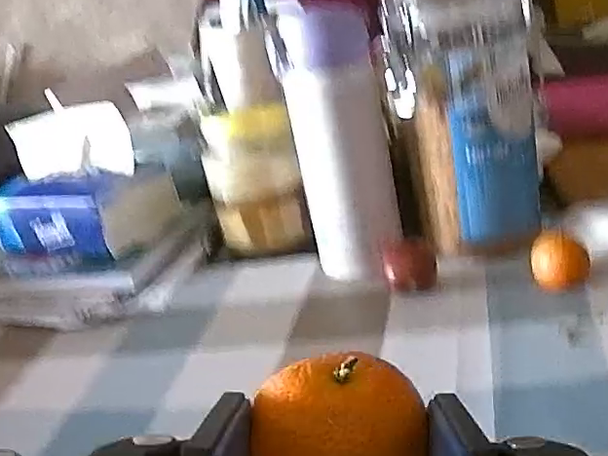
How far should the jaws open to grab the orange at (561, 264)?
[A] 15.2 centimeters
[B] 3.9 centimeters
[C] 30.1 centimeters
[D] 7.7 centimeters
[B]
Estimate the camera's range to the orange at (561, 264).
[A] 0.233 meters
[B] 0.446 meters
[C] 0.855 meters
[B]
